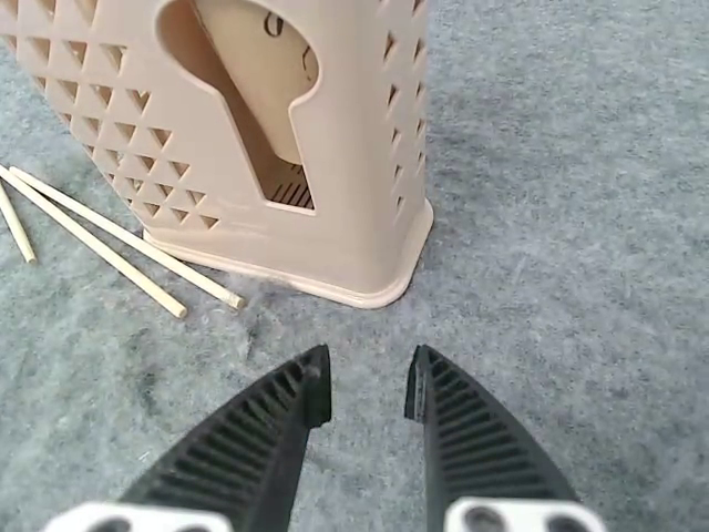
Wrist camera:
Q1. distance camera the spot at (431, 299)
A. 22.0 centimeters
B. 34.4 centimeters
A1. A

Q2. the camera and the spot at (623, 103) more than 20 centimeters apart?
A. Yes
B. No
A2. A

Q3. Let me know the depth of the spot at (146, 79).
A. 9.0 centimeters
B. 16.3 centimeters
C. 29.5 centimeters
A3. B

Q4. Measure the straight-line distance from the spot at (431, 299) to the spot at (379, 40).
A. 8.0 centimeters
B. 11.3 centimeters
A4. B

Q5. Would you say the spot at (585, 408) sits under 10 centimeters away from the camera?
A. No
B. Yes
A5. A

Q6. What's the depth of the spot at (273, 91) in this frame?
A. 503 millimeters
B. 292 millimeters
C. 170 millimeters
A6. C

